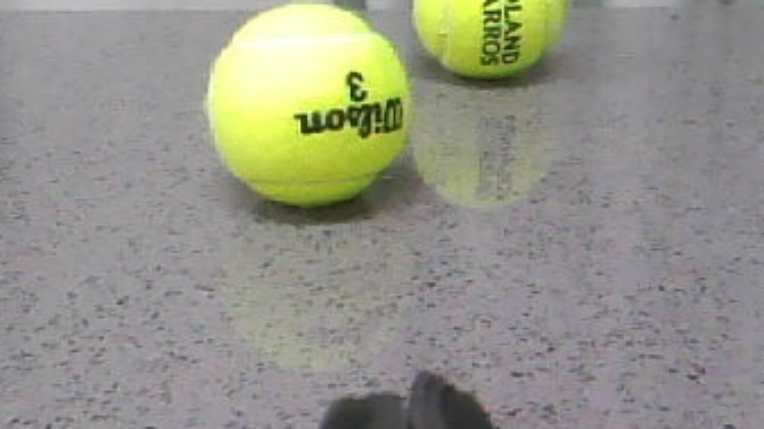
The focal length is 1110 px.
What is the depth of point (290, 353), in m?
0.296
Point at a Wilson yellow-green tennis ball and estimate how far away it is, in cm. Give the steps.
Position in the image: (306, 102)
Endpoints: (236, 32), (379, 174)
Size in pixels = sqrt((379 - 236)^2 + (174 - 32)^2) = 202 px
Real size: about 6.6 cm
Distance = focal length * real size / size in pixels = 1110 * 6.6 / 202 = 36.3 cm
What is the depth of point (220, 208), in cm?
38.5
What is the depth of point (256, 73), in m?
0.351
